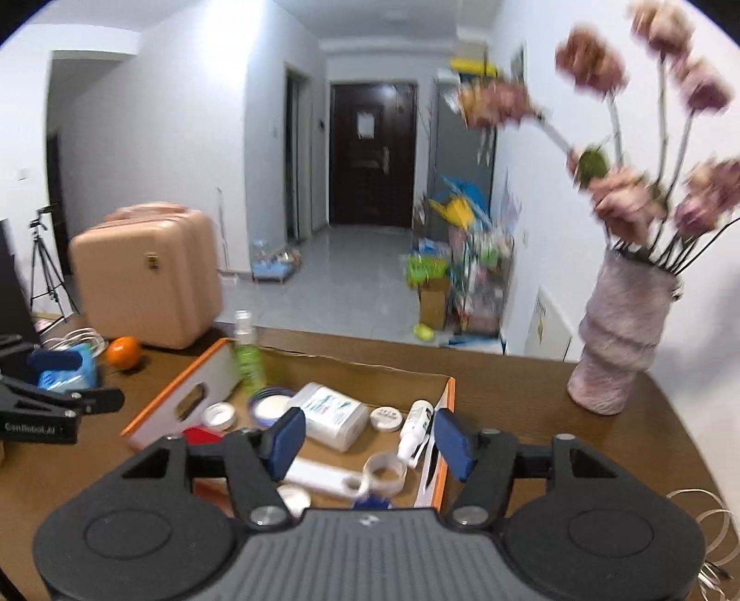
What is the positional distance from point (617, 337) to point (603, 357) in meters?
0.037

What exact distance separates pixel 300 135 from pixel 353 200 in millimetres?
1303

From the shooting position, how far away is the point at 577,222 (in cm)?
100.2

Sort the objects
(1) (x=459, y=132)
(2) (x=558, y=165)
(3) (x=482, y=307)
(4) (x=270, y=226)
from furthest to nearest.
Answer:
(4) (x=270, y=226), (1) (x=459, y=132), (3) (x=482, y=307), (2) (x=558, y=165)

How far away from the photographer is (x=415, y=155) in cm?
409.6

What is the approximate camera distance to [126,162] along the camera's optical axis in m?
2.407

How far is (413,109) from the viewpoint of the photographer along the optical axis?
3775 mm

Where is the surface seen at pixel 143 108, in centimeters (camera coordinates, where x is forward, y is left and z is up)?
(213.8, 212.5, 208.2)

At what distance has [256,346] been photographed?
1.440 ft

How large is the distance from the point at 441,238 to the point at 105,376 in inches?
110.67

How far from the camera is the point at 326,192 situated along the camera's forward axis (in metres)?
4.472

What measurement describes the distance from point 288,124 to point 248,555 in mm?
3930

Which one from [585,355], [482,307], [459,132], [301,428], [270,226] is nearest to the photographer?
[301,428]

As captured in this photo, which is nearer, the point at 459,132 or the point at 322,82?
the point at 459,132

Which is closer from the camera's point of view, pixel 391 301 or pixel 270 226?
pixel 391 301

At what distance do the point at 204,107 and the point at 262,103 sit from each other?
52.4cm

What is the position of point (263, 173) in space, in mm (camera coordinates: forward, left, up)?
(2750, 974, 1439)

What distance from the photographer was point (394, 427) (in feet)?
1.385

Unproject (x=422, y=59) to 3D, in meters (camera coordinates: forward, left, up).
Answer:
(3.360, -0.648, 3.529)

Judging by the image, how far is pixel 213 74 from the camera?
198.8 cm

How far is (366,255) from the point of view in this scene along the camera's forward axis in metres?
3.566

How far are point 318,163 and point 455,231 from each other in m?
2.434

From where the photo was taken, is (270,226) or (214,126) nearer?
(214,126)
